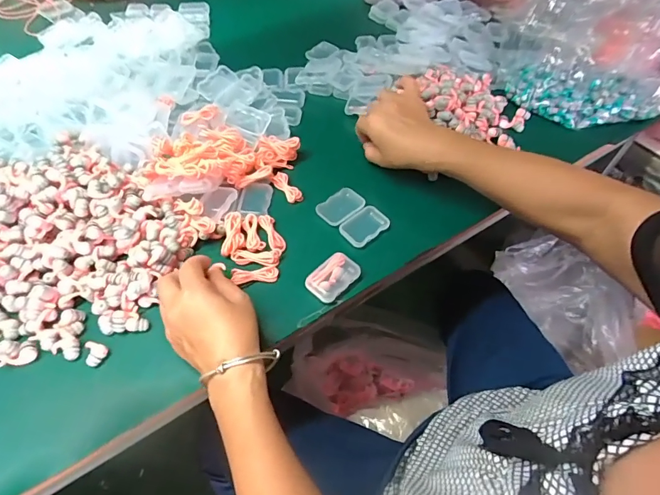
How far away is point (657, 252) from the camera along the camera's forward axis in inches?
13.16

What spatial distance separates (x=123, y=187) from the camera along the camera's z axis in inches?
18.27

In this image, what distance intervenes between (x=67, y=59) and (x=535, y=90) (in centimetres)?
72.4

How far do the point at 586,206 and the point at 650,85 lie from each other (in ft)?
1.238

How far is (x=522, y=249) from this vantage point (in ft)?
2.928

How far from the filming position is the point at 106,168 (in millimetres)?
460

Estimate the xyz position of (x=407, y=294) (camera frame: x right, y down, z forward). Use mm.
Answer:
(143, 88, 762)

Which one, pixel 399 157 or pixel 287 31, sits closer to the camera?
pixel 399 157

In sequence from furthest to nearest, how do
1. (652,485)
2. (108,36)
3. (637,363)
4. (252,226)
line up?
(108,36) → (252,226) → (637,363) → (652,485)

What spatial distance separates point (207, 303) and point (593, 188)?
0.383 m

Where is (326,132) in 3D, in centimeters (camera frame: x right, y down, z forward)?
(-0.5, -16.8, 60.3)

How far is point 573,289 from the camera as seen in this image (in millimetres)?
863

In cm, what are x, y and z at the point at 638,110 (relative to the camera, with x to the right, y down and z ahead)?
(44.9, -19.8, 59.9)

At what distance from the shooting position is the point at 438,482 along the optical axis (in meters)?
0.330

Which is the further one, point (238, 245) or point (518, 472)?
point (238, 245)

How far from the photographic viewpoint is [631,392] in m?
0.260

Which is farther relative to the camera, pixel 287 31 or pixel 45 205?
pixel 287 31

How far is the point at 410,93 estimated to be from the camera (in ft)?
1.675

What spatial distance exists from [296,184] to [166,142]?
0.534ft

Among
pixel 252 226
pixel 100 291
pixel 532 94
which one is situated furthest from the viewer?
pixel 532 94

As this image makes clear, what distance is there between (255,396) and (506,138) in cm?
47.6

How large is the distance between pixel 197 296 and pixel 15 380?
7.34 inches

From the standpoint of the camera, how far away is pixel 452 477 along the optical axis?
0.322m
